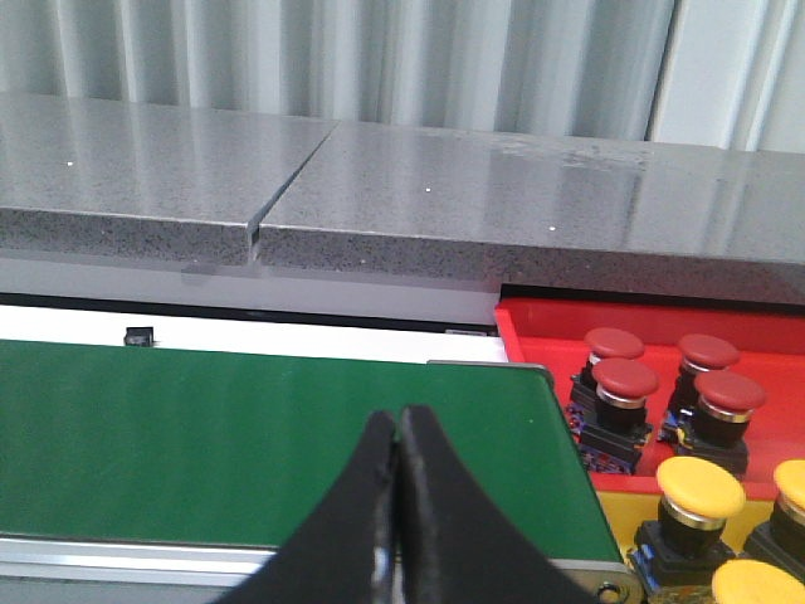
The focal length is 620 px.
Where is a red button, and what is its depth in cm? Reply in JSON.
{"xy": [624, 378], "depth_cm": 36.7}
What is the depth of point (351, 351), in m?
0.53
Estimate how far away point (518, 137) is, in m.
1.04
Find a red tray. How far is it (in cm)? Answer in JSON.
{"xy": [544, 332], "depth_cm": 57.2}
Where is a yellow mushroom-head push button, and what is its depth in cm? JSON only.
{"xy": [742, 581], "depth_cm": 23.7}
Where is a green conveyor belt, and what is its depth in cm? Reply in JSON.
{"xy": [130, 443], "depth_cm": 29.9}
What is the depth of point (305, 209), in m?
0.58
